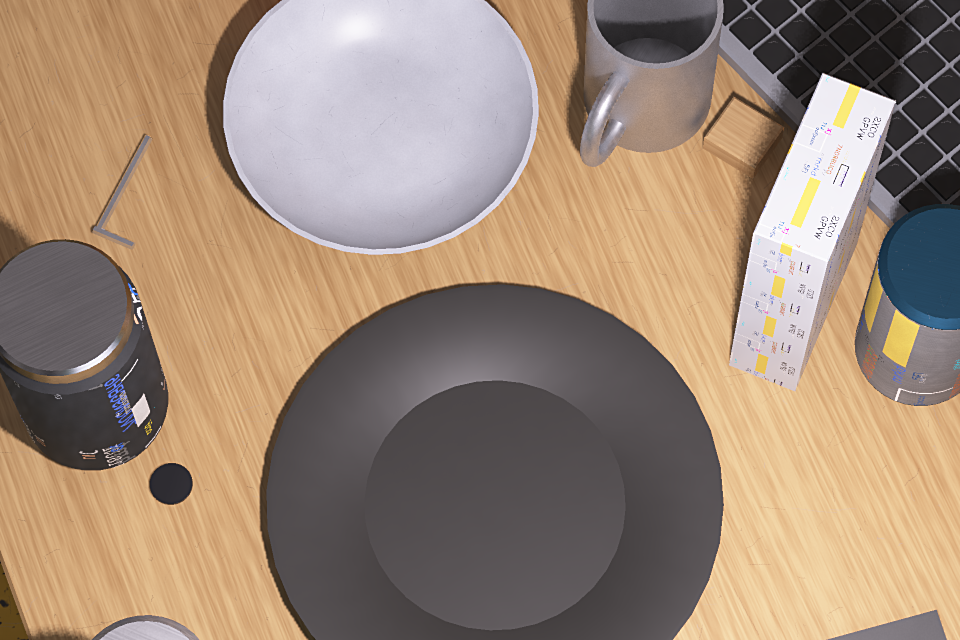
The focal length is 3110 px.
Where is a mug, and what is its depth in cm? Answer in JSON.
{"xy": [643, 90], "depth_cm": 159.4}
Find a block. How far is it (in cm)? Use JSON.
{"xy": [743, 137], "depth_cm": 165.1}
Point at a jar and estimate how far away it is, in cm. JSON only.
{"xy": [79, 355], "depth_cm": 147.6}
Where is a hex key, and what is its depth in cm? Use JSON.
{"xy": [117, 197], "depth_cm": 165.7}
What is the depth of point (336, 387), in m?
1.609
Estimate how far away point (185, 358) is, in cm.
162.9
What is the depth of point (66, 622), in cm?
158.0
